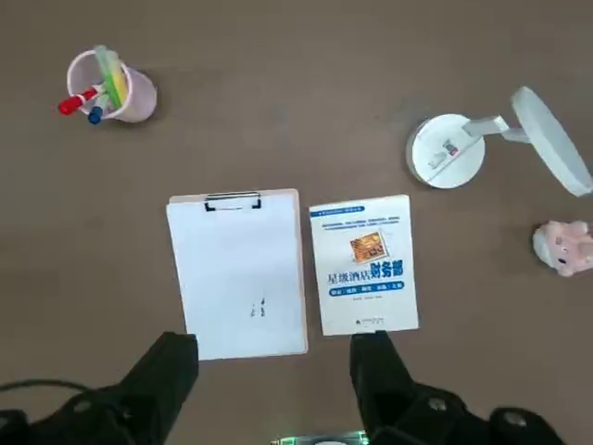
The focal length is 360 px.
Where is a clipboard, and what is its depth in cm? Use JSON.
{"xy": [237, 250], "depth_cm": 62.9}
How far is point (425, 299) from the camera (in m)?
0.654
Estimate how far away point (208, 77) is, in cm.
57.8
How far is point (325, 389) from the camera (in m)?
0.689
